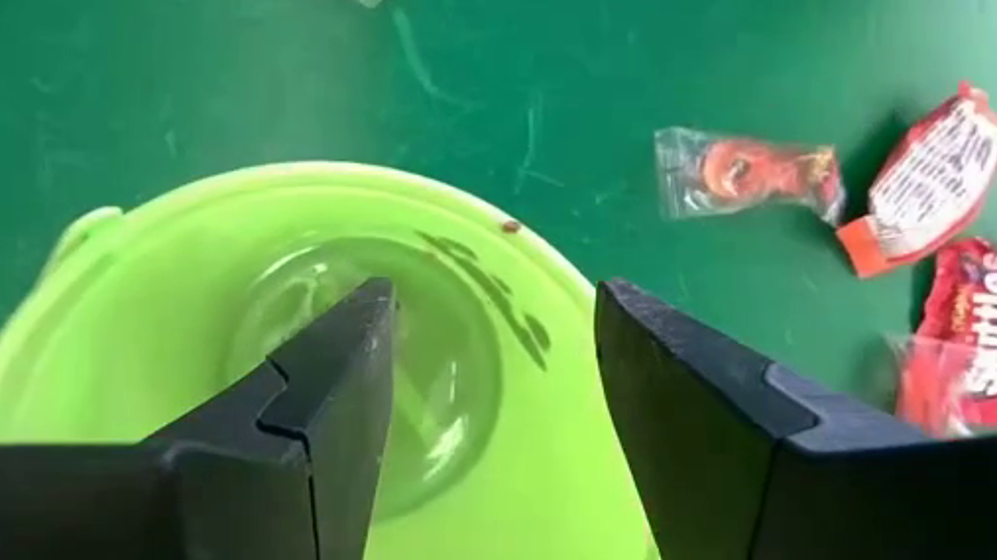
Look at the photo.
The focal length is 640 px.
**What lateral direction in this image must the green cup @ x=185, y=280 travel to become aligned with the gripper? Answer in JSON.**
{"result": "right"}

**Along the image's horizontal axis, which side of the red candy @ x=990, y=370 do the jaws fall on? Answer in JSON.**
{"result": "left"}

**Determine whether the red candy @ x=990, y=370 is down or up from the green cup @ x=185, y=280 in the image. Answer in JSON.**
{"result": "down"}

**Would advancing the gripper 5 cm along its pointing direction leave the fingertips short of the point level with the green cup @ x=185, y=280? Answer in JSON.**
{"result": true}

